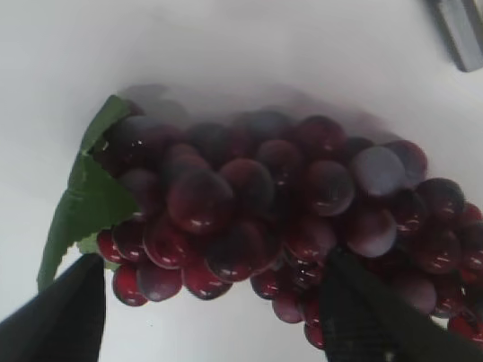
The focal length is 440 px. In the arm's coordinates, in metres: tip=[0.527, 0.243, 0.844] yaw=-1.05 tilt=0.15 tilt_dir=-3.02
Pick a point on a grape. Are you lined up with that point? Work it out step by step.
Grape: at (200, 197)
Going straight down, the gripper lands at: (212, 280)
Gap right in the image ≈ -0.004 m
Gap up in the image ≈ 0.023 m
Image right, in the arm's axes = (cos(yaw), sin(yaw)) = (cos(-1.05), sin(-1.05)) = (0.498, -0.867)
Image up, in the arm's axes = (-sin(yaw), cos(yaw)) = (0.867, 0.498)
Move = gap right × image right + gap up × image up = -0.004 × (0.498, -0.867) + 0.023 × (0.867, 0.498) = (0.018, 0.015) m
New position = tip + move = (0.527, 0.243) + (0.018, 0.015) = (0.545, 0.258) m
Distance to move = √(0.018² + 0.015²) = 0.023 m
Lined up (within 0.02 m)? 0.023 ≥ 0.02, so no
